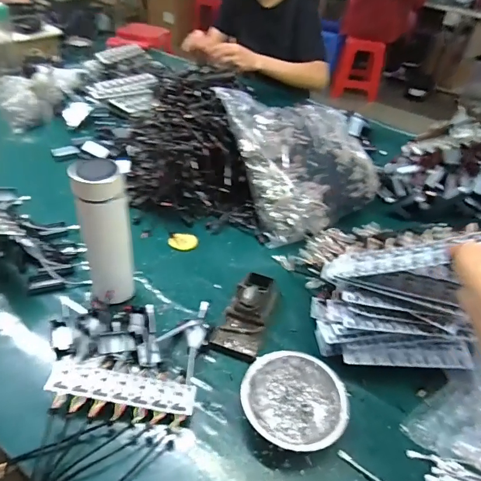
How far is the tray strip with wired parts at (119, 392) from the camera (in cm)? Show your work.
Edge pixels: (50, 371), (195, 400)
Actual span ≈ 18.5 cm
Span in pixels = sqrt((195 - 50)^2 + (400 - 371)^2) = 148 px
Focal length ≈ 400 px
Distance from the camera = focal length * actual span / span in pixels = 400 * 18.5 / 148 = 50.0 cm
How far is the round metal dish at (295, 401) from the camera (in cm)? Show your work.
Edge pixels: (240, 400), (348, 400)
Actual span ≈ 13.9 cm
Span in pixels = 348 - 240 = 108 px
Distance from the camera = focal length * actual span / span in pixels = 400 * 13.9 / 108 = 51.5 cm
